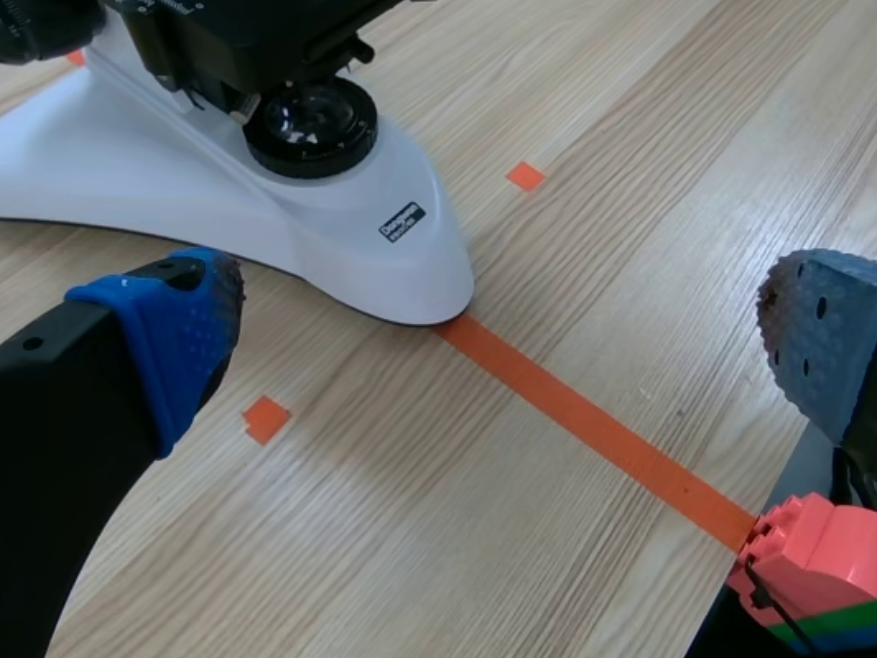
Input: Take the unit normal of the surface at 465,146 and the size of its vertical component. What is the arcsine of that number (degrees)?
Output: 90 degrees
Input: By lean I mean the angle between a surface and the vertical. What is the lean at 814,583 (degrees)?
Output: 11 degrees
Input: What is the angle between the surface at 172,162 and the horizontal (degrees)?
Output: 23 degrees
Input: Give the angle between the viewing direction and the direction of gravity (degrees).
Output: 31 degrees
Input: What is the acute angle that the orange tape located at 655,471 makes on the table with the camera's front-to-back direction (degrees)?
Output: 52 degrees
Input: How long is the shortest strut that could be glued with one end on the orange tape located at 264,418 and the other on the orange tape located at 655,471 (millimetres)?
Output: 87 millimetres
